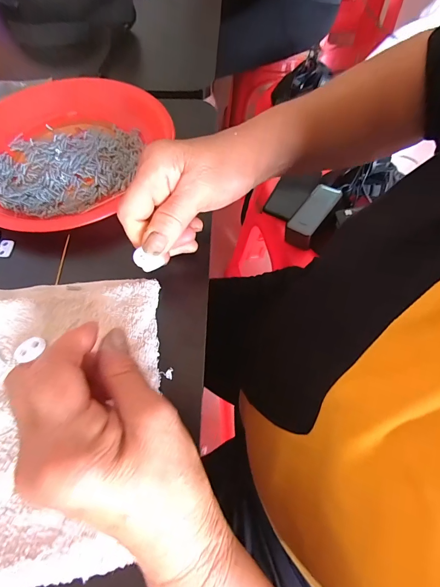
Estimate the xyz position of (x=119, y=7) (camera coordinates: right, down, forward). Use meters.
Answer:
(-0.141, -0.401, 0.425)

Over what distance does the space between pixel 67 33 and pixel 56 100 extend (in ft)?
0.436

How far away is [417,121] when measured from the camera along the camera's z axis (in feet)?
0.948

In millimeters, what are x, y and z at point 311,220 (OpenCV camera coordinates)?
(167, -137, 589)

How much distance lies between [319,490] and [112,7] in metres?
0.605

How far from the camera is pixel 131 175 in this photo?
33.2 cm

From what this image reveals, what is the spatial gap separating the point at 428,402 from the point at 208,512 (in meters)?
0.118

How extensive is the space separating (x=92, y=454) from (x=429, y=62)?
376 millimetres

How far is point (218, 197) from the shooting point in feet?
0.737

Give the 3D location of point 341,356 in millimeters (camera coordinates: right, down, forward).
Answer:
(138, 72, 371)

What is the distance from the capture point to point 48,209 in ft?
1.016

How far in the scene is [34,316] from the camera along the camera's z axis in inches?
9.74

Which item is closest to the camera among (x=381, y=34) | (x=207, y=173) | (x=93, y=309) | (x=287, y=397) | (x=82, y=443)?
(x=82, y=443)

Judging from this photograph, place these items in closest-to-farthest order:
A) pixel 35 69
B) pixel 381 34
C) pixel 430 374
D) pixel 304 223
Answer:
pixel 430 374
pixel 35 69
pixel 304 223
pixel 381 34

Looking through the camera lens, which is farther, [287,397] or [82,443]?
[287,397]

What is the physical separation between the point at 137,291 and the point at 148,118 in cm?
23.1

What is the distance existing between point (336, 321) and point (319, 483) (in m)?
0.205

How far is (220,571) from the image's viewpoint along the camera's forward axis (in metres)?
0.151

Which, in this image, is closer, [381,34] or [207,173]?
[207,173]

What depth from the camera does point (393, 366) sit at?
0.549 feet

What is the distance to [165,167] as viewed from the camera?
8.16 inches

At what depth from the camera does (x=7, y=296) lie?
0.836 ft

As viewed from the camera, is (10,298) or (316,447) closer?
(316,447)
